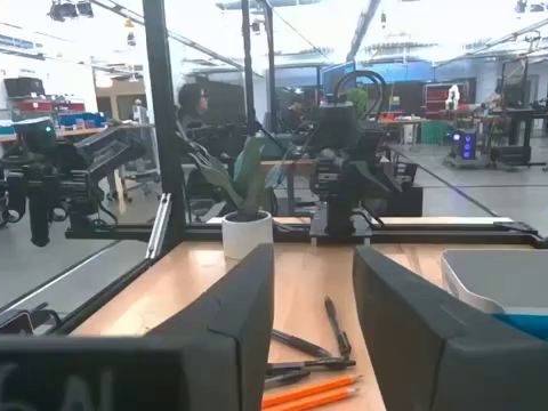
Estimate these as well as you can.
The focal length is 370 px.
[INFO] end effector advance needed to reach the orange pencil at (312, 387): 18.1 centimetres
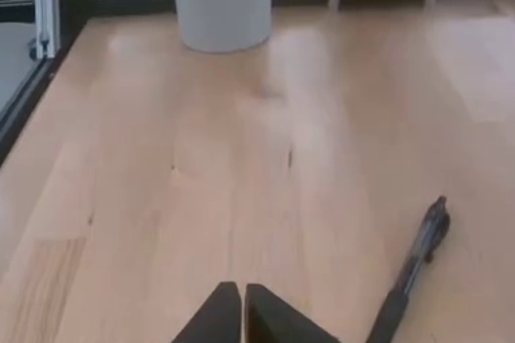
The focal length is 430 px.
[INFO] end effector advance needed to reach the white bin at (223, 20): 38.6 centimetres
